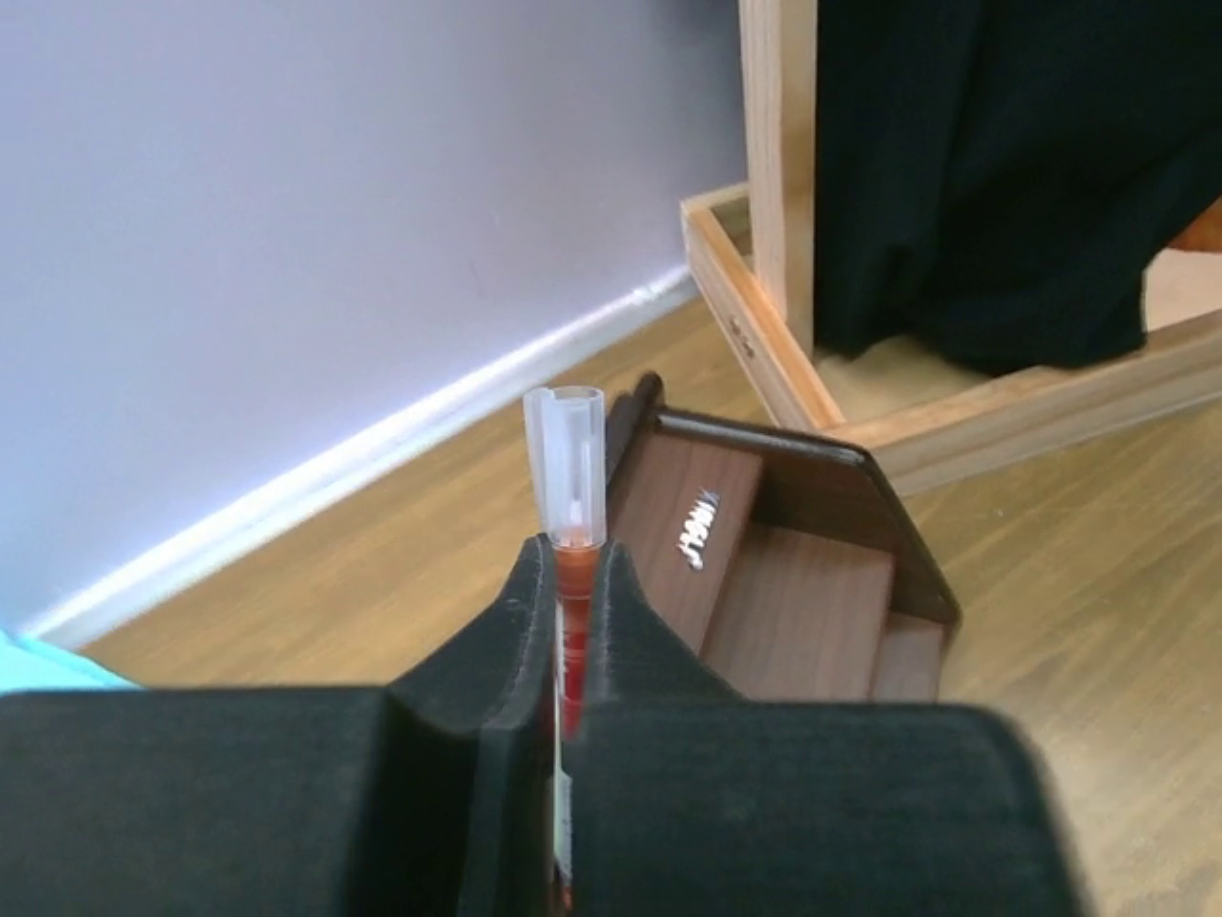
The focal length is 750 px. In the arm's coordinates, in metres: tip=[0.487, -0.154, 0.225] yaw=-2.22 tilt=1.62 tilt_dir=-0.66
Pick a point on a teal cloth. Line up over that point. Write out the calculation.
Teal cloth: at (31, 663)
Spot straight below the gripper: (687, 852)
Error right in the picture ~ -0.326 m
Error up in the picture ~ 0.094 m
Picture right, in the arm's axes = (cos(yaw), sin(yaw)) = (cos(-2.22), sin(-2.22)) = (-0.605, -0.797)
Picture up, in the arm's axes = (-sin(yaw), cos(yaw)) = (0.797, -0.605)
Move = error right * picture right + error up * picture up = -0.326 * (-0.605, -0.797) + 0.094 * (0.797, -0.605) = (0.272, 0.203) m
Goal = tip + move = (0.487, -0.154) + (0.272, 0.203) = (0.759, 0.049) m
Distance to move = sqrt(0.272**2 + 0.203**2) = 0.339 m
Already lined up (within 0.02 m)? 0.339 >= 0.02, so no
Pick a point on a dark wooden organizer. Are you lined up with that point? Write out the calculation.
Dark wooden organizer: at (816, 600)
Spot straight below the gripper: (687, 852)
Error right in the picture ~ 0.057 m
Error up in the picture ~ 0.055 m
Picture right, in the arm's axes = (cos(yaw), sin(yaw)) = (cos(-2.22), sin(-2.22)) = (-0.605, -0.797)
Picture up, in the arm's axes = (-sin(yaw), cos(yaw)) = (0.797, -0.605)
Move = error right * picture right + error up * picture up = 0.057 * (-0.605, -0.797) + 0.055 * (0.797, -0.605) = (0.009, -0.079) m
Goal = tip + move = (0.487, -0.154) + (0.009, -0.079) = (0.496, -0.233) m
Distance to move = sqrt(0.009**2 + (-0.079)**2) = 0.080 m
Lined up (within 0.02 m)? 0.080 >= 0.02, so no
